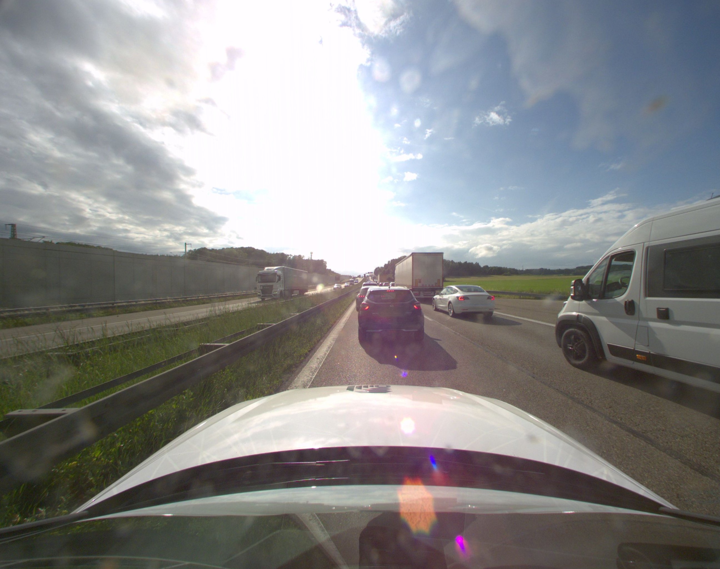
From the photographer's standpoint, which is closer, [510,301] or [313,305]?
[313,305]

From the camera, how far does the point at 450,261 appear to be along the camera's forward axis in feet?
72.0

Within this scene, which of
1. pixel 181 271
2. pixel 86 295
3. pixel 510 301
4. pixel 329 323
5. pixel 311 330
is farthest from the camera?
pixel 181 271

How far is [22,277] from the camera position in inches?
761

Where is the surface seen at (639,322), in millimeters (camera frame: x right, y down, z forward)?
(3759, 532, 3689)

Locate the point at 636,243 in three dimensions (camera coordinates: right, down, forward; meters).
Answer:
(3.78, -0.54, 3.75)

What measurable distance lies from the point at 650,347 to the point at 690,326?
0.57m

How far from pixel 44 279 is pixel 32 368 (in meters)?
27.1

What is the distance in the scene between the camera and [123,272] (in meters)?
27.3

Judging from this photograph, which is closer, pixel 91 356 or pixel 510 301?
pixel 91 356

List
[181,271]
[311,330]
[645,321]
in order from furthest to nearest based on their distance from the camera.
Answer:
[181,271], [311,330], [645,321]

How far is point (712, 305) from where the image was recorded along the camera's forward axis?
2891 mm

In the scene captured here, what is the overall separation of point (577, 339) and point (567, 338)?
20 centimetres

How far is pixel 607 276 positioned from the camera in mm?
4202

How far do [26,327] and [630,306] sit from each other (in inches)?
936

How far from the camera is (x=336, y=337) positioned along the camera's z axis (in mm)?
7692

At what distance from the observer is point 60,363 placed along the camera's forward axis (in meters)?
3.40

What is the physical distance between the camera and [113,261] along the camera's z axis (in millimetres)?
26268

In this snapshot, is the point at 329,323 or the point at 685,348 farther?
the point at 329,323

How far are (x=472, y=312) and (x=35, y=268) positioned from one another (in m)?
30.5

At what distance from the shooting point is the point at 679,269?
11.4 feet

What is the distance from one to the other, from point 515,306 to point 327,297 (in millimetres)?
11424

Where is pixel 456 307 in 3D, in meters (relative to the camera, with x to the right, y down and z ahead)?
(3.98, 1.06, 11.67)
